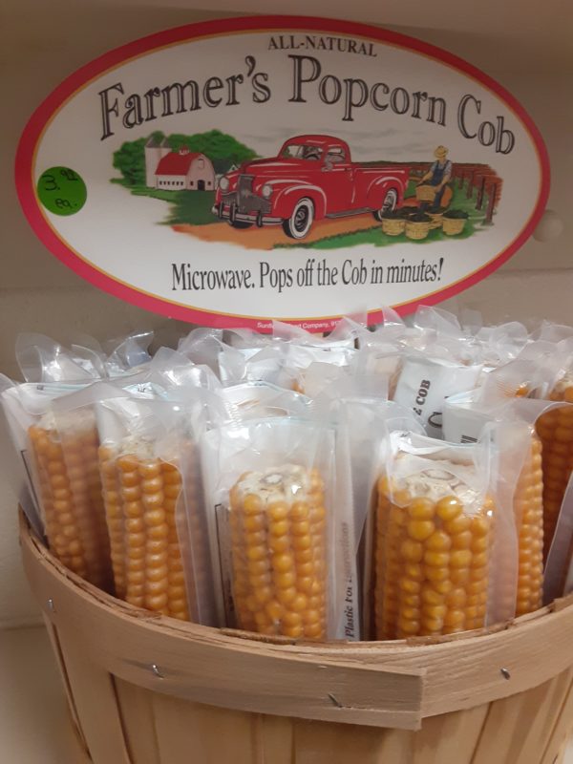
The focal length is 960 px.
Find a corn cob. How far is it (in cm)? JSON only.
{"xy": [529, 530], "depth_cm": 39.6}
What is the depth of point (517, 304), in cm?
57.9
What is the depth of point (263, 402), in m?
0.428
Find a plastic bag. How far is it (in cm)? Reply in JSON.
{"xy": [156, 503], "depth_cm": 38.6}
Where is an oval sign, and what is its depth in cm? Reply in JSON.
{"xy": [280, 173], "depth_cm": 48.4}
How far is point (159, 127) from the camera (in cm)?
46.5
